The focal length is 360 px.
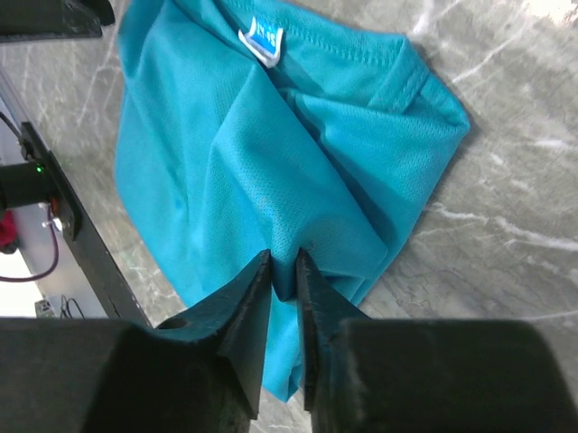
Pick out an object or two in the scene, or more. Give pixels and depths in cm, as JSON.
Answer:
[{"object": "shirt", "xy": [284, 257], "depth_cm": 14.0}]

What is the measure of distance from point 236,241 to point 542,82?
157 mm

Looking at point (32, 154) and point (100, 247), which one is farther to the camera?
point (32, 154)

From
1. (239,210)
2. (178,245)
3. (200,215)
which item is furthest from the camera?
(178,245)

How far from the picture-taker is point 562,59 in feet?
0.37

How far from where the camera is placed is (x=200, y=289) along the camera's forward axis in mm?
264

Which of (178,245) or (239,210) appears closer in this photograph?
(239,210)

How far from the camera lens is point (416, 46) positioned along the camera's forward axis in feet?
0.47

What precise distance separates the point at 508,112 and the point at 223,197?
136mm

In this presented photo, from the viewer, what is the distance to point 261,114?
0.16 metres

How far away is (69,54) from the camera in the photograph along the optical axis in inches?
14.86

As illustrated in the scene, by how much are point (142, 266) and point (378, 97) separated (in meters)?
0.34

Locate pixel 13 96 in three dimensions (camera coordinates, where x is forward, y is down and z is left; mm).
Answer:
(570, -192, 457)

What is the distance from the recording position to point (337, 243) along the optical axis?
0.496 ft

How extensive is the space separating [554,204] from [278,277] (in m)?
0.10

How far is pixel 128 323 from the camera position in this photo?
0.04 meters

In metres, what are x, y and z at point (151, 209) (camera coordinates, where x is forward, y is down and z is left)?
(0.277, -0.004, 0.113)

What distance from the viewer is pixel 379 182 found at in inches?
6.21
